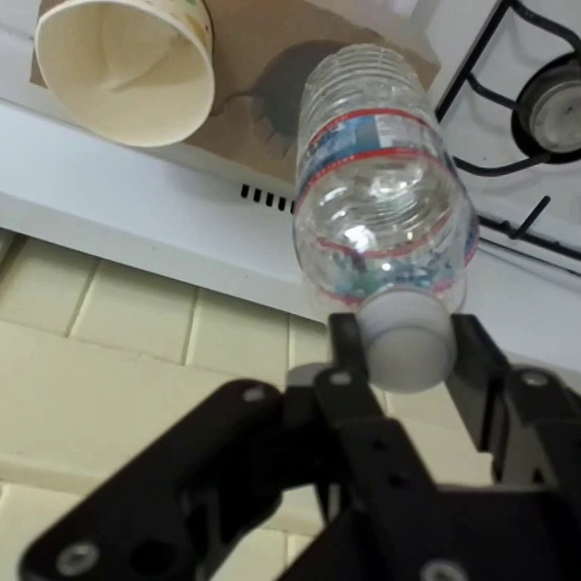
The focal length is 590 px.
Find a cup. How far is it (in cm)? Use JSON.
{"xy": [124, 49], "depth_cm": 33.0}
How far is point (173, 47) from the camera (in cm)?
32.3
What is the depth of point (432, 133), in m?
0.209
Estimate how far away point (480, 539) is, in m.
0.085
